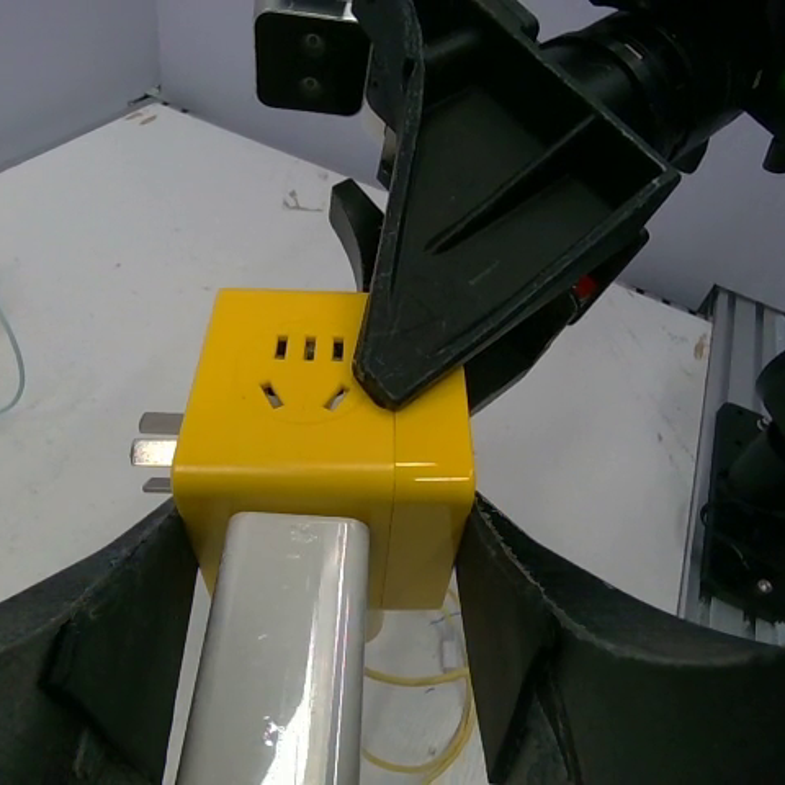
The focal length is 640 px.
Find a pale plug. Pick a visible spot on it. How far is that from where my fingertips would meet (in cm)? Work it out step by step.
Where the fingertips would meet: at (331, 503), depth ≈ 14.8 cm
Pale plug: at (275, 653), depth ≈ 10.4 cm
Forward = object depth − fingertip depth = 10.4 − 14.8 = -4.4 cm
Right of the fingertips ≈ -0.7 cm
Down from the fingertips ≈ 1.8 cm
Straight-line distance = √(forward² + right² + down²) = √((-4.4)² + (-0.7)² + 1.8²) = 4.8 cm
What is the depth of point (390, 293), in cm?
13.8
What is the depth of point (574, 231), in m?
0.147
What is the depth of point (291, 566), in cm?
11.5
